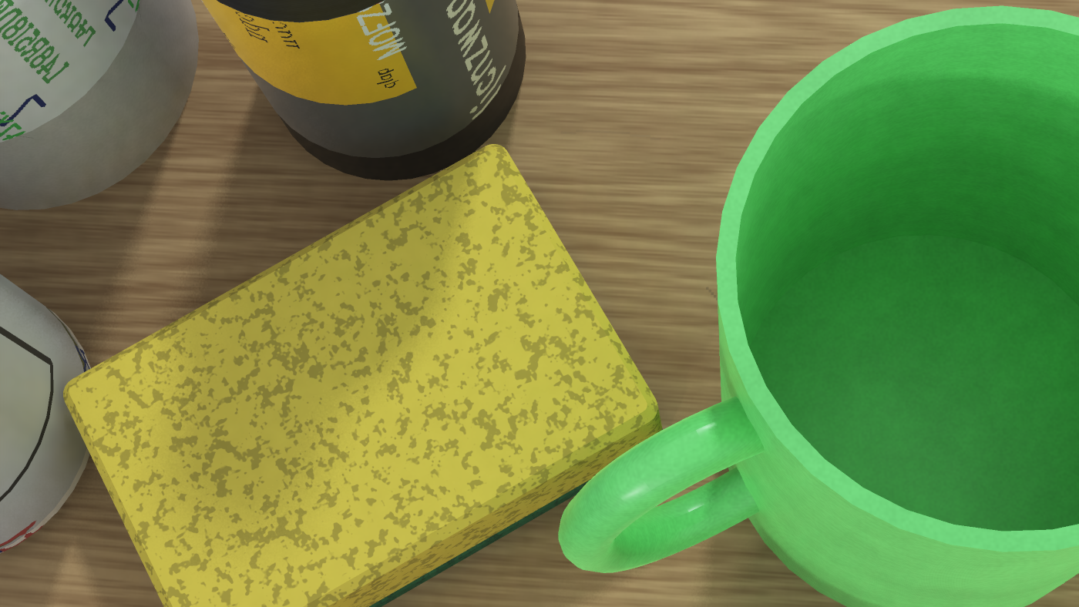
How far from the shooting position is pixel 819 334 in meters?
0.375

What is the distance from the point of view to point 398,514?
347 millimetres

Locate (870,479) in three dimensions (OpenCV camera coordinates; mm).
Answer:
(69, 37, 366)

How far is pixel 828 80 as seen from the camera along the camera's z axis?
0.276 metres

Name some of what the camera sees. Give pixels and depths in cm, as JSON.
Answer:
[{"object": "mug", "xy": [889, 331], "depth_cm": 37.4}]

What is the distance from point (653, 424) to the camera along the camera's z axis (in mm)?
354

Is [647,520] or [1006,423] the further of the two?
[1006,423]

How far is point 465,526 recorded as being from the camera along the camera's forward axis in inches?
13.65

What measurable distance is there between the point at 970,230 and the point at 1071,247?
0.084 feet

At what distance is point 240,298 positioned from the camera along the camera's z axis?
363mm

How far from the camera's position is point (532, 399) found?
350 millimetres

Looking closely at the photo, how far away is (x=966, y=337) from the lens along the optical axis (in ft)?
1.220

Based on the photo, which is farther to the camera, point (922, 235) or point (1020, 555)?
point (922, 235)

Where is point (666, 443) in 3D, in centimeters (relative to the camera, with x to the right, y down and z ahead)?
(2.0, 2.2, 27.8)

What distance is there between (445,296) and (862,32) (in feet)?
0.383

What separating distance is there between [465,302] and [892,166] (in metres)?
0.089

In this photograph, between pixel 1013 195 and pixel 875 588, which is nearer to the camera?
pixel 875 588
